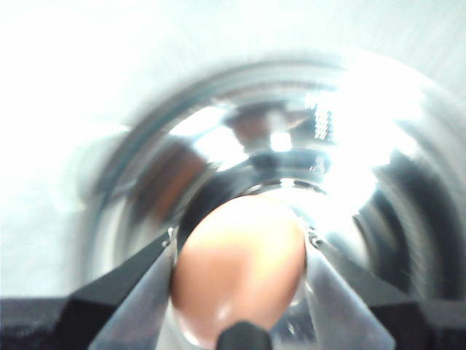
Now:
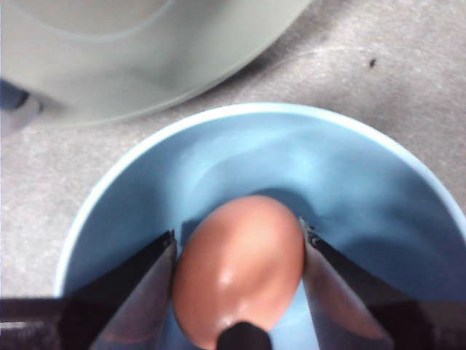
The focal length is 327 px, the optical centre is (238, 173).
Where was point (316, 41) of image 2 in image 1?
out of view
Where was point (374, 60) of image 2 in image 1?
out of view
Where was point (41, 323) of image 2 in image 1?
on the gripper
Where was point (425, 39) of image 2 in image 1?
out of view
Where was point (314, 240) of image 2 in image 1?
on the gripper
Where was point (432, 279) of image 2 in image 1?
out of view
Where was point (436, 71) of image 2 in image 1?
out of view
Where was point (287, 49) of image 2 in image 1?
out of view
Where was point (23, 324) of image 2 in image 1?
on the gripper
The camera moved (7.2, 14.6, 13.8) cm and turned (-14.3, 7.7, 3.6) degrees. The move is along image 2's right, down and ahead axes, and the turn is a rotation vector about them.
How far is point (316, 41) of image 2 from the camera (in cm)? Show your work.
Match in image 1: out of view, so can't triangulate
Estimated depth ~ 15.1 cm
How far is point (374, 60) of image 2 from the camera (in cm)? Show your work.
Match in image 1: out of view, so can't triangulate
Estimated depth ~ 14.8 cm
